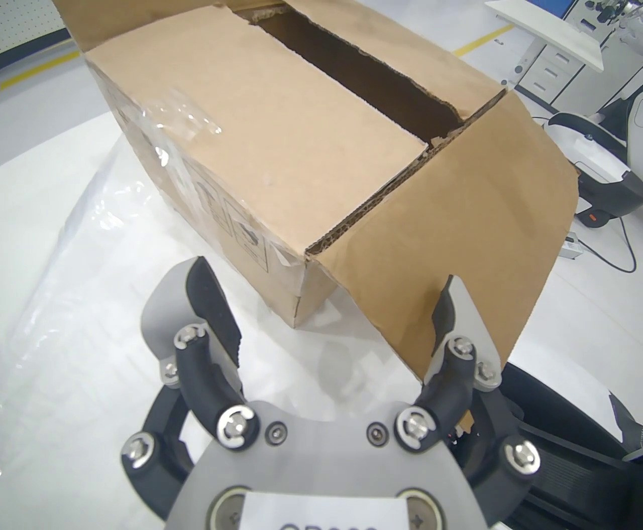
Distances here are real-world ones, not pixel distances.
the spot at (x=133, y=281) to the spot at (x=549, y=429) straight line	87 centimeters.
greater camera distance (the spot at (x=493, y=42), the spot at (x=269, y=302))	The spot at (x=493, y=42).
the spot at (x=133, y=281) observed depth	25 centimeters.
point-to-point distance the spot at (x=447, y=415)–the spot at (x=493, y=42)	421 centimeters.
